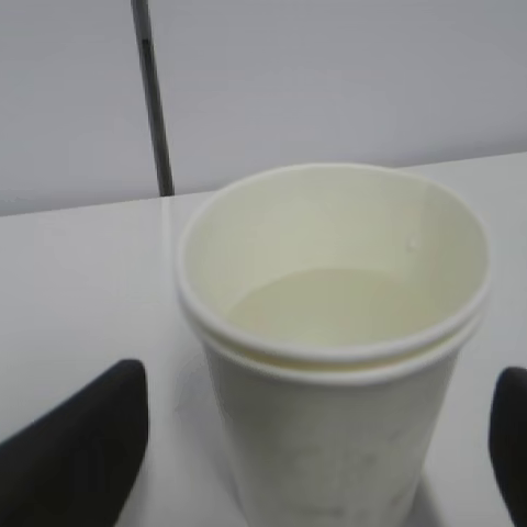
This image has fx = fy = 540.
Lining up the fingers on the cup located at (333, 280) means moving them 0.3 cm right and 0.4 cm up.
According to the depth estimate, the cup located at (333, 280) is 16.4 cm from the camera.
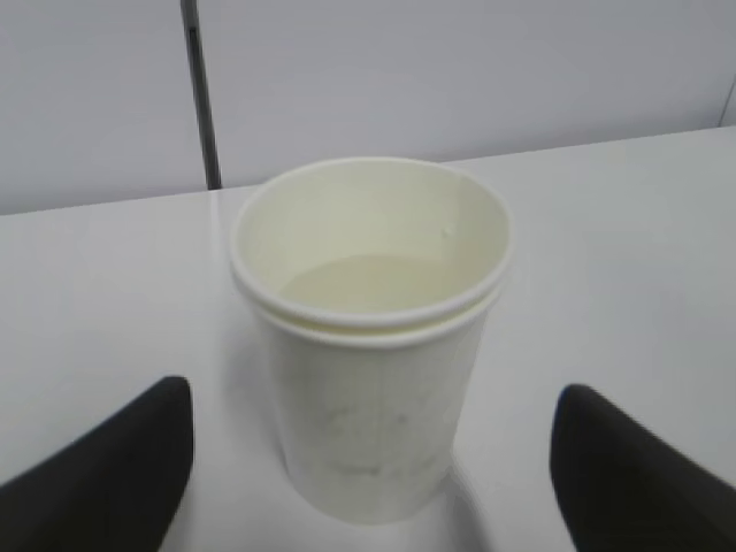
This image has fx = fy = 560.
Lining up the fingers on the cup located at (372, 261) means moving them 0.1 cm left and 0.5 cm up.
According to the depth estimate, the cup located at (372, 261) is 18.5 cm from the camera.
